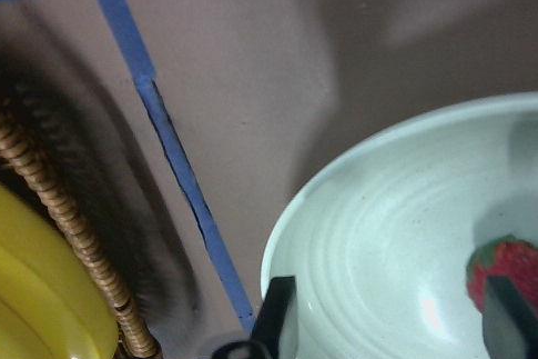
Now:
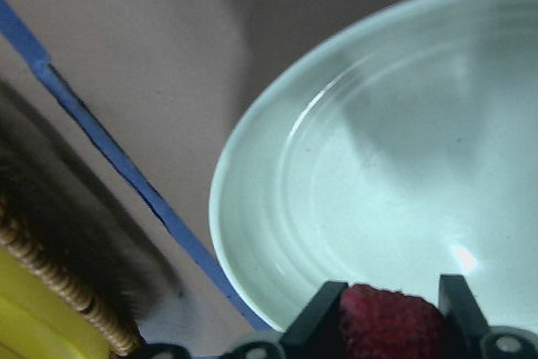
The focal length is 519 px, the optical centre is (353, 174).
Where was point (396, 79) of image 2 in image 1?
[463, 154]
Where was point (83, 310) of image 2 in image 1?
[118, 307]
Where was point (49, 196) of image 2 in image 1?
[103, 193]
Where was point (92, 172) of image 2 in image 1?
[153, 180]
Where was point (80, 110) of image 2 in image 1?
[164, 124]
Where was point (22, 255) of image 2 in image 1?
[84, 246]
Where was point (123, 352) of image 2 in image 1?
[139, 354]
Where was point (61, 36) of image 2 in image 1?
[173, 59]
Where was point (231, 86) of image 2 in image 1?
[310, 130]
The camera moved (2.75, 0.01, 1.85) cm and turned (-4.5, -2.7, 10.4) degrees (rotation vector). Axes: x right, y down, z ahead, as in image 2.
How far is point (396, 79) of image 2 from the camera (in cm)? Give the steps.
Match in image 1: (463, 154)
Lens distortion: small
Corrected for the turn = (463, 154) rotated by (4.5, 2.7, -10.4) degrees = (480, 91)
Shift in x = 480 - 396 = 84 px
Pixels from centre = 480 - 353 = 127 px
Depth = (focal length × move right - pixels from centre × move ahead) / shift = (519 × 2.75 - 127 × 1.85) / 84 = (1427.25 - 234.95) / 84 = 1192.3 / 84 = 14.2 cm
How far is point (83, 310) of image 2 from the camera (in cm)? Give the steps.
Match in image 1: (118, 307)
Lens distortion: small
Corrected for the turn = (118, 307) rotated by (4.5, 2.7, -10.4) degrees = (174, 299)
Shift in x = 174 - 83 = 91 px
Pixels from centre = 174 - 353 = -179 px
Depth = (focal length × move right - pixels from centre × move ahead) / shift = (519 × 2.75 - (-179) × 1.85) / 91 = (1427.25 - (-331.15)) / 91 = 1758.4 / 91 = 19.3 cm
